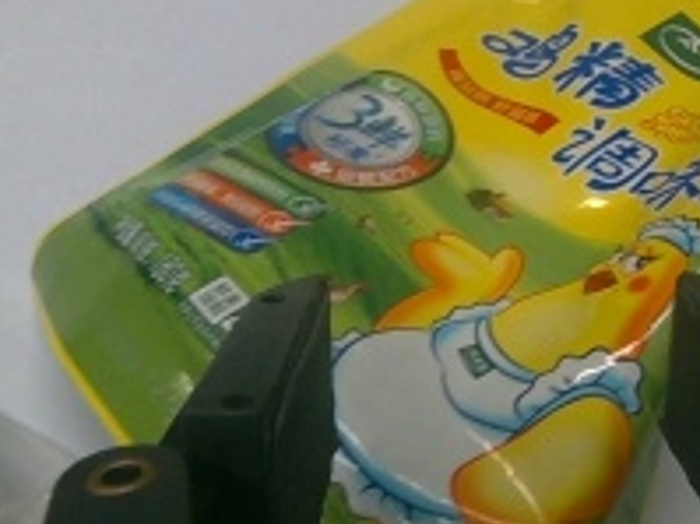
I'd like the distance from the camera to the point at (93, 297). Answer: I'd estimate 6.0 inches.
Tell me how far into the scene the point at (195, 328) sits, measured from the camera. Answer: I'd say 5.4 inches.
Which of these two is further from the camera: the point at (258, 226), the table at (43, 29)? Answer: The table at (43, 29) is more distant.
how far away is the yellow pouch at (571, 262) from the camera in this shot Answer: About 5.6 inches from the camera.
Between the point at (582, 297) and the point at (508, 501), which is nearer the lens? Answer: That would be the point at (508, 501).
